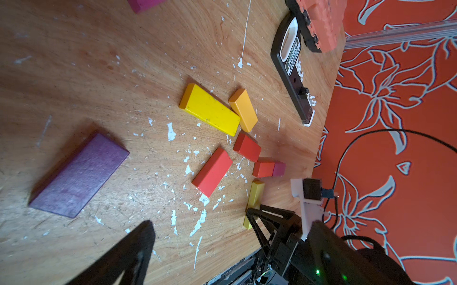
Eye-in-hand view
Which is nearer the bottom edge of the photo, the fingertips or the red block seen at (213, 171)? the fingertips
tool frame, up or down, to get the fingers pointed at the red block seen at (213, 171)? down
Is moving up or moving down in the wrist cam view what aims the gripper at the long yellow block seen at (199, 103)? up
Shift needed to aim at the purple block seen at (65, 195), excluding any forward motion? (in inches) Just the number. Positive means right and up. (-5, +0)
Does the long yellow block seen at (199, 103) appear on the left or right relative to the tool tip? left
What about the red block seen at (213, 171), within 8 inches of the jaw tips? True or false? true
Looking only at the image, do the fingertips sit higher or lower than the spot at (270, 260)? higher
